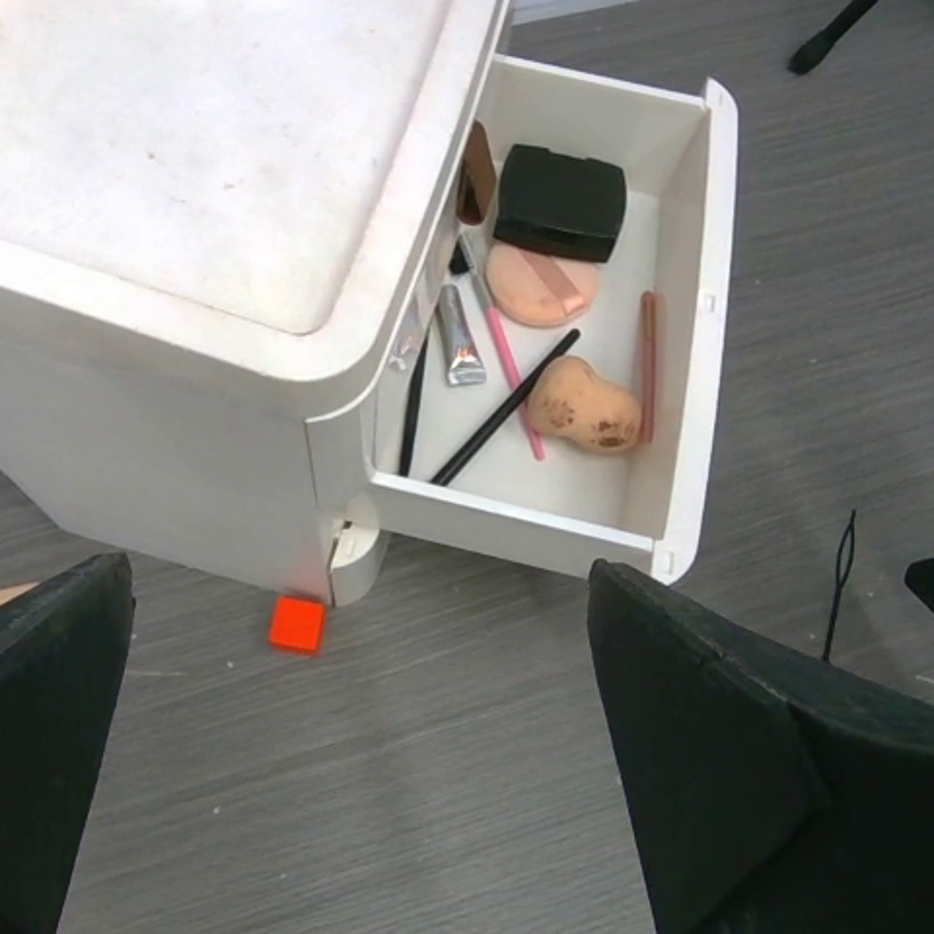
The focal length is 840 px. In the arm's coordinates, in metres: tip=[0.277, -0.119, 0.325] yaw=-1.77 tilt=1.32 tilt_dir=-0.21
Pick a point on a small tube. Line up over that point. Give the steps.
Small tube: at (466, 370)
Where the gripper would land: (358, 772)
Offset right in the image ~ 0.053 m
Offset up in the image ~ 0.178 m
Image right, in the arm's axes = (cos(yaw), sin(yaw)) = (cos(-1.77), sin(-1.77)) = (-0.198, -0.980)
Image up, in the arm's axes = (-sin(yaw), cos(yaw)) = (0.980, -0.198)
Move = offset right * image right + offset up * image up = 0.053 * (-0.198, -0.980) + 0.178 * (0.980, -0.198) = (0.164, -0.087) m
Target = tip + move = (0.277, -0.119) + (0.164, -0.087) = (0.441, -0.206) m
Distance to move = sqrt(0.164**2 + (-0.087)**2) = 0.186 m
Already lined up (within 0.02 m)? 0.186 >= 0.02, so no
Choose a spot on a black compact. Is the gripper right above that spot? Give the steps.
Black compact: at (563, 193)
Where the gripper would land: (358, 772)
Offset right in the image ~ 0.106 m
Offset up in the image ~ 0.269 m
Image right, in the arm's axes = (cos(yaw), sin(yaw)) = (cos(-1.77), sin(-1.77)) = (-0.198, -0.980)
Image up, in the arm's axes = (-sin(yaw), cos(yaw)) = (0.980, -0.198)
Move = offset right * image right + offset up * image up = 0.106 * (-0.198, -0.980) + 0.269 * (0.980, -0.198) = (0.243, -0.157) m
Target = tip + move = (0.277, -0.119) + (0.243, -0.157) = (0.520, -0.276) m
Distance to move = sqrt(0.243**2 + (-0.157)**2) = 0.289 m
Lined up (within 0.02 m)? 0.289 >= 0.02, so no
